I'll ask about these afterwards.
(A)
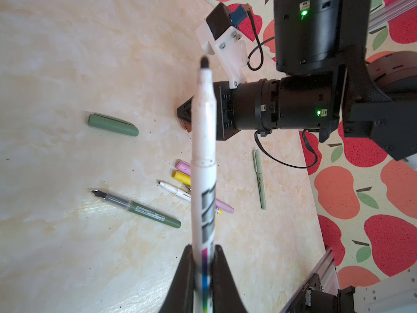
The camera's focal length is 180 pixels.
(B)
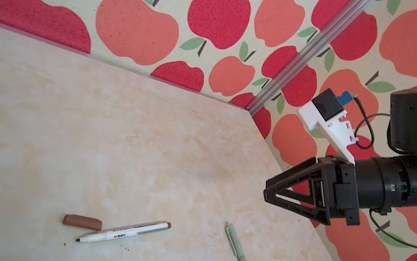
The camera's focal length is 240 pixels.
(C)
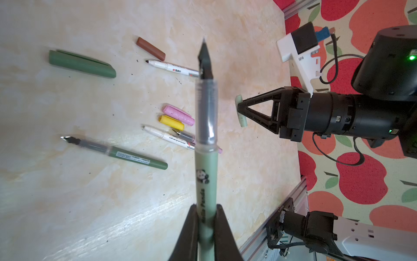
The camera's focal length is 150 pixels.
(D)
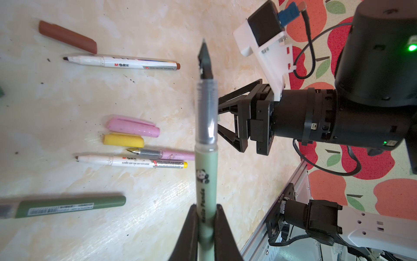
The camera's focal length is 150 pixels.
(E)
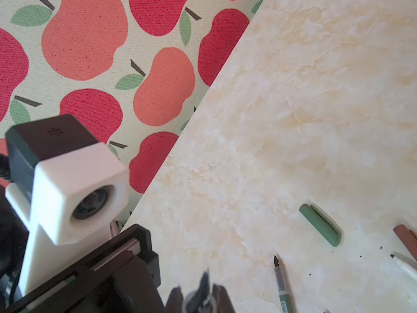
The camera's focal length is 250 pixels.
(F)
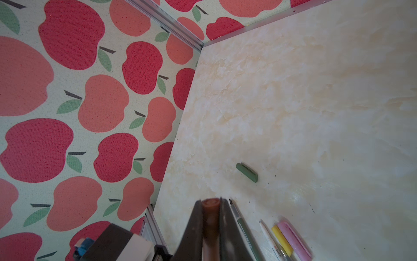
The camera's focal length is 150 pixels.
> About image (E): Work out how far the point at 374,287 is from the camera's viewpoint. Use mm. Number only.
260
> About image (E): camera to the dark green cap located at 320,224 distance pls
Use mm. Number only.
306
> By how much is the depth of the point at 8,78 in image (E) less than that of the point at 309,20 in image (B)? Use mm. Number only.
299
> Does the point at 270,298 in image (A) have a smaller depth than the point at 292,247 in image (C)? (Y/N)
Y
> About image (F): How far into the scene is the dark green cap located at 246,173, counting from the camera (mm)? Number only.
324
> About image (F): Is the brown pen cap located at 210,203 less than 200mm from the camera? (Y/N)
Y
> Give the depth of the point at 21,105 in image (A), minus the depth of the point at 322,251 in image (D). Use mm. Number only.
-569
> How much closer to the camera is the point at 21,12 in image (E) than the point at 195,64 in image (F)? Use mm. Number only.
285
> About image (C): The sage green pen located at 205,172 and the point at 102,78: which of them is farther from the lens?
point at 102,78
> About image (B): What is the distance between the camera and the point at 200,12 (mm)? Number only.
577
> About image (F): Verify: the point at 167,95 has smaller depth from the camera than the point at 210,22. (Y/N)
N
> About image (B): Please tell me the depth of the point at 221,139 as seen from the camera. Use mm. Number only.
637
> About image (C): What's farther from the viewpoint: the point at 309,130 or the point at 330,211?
point at 330,211
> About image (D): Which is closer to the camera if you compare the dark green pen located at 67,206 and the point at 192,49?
dark green pen located at 67,206
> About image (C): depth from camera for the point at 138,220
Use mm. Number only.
197
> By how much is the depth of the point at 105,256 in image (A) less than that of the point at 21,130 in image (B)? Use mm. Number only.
116
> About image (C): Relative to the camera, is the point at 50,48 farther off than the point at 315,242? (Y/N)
N
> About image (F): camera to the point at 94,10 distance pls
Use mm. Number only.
459
